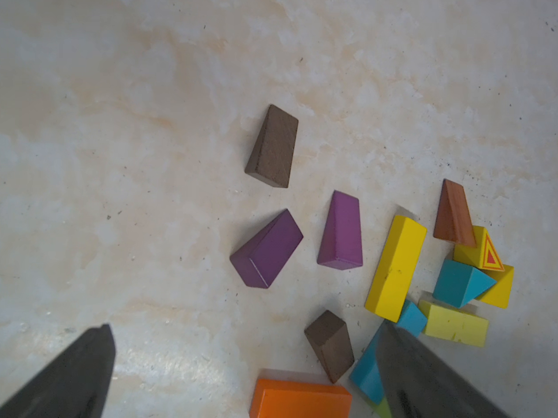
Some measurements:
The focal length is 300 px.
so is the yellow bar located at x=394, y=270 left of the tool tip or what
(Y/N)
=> N
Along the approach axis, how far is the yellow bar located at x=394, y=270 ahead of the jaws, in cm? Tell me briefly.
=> 14.4 centimetres.
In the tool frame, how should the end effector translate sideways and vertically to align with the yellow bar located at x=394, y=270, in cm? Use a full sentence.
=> Move the gripper 14.6 centimetres to the right and 11.4 centimetres down.
